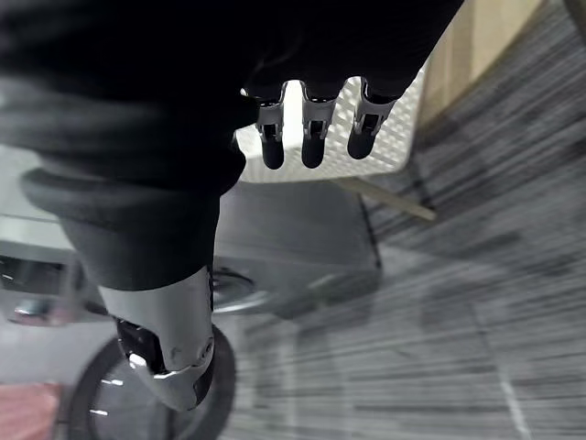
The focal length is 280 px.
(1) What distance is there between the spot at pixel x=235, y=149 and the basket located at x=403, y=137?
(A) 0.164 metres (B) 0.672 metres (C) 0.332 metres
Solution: C
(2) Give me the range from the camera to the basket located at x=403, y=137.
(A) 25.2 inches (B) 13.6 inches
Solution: B
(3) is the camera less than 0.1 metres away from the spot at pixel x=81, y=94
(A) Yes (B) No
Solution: A
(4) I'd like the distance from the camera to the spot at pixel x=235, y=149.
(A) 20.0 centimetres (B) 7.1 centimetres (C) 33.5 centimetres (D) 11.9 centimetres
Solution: B
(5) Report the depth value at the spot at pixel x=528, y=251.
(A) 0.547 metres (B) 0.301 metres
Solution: A
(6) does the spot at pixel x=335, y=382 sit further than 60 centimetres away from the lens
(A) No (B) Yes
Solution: B
